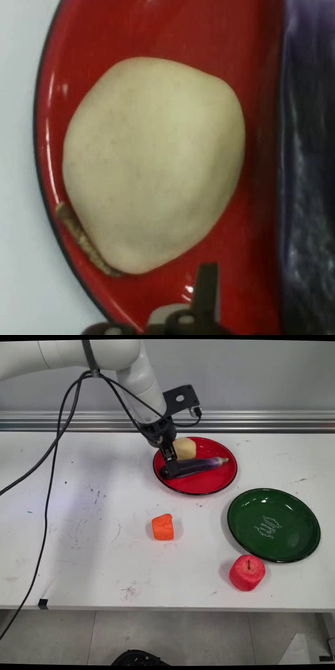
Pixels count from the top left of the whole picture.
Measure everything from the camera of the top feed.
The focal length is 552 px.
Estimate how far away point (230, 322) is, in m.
0.25
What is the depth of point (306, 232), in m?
0.22
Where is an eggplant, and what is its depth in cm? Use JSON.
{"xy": [320, 190], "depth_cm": 21.8}
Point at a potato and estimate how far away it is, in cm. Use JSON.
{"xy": [151, 202], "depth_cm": 20.8}
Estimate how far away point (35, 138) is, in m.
0.25
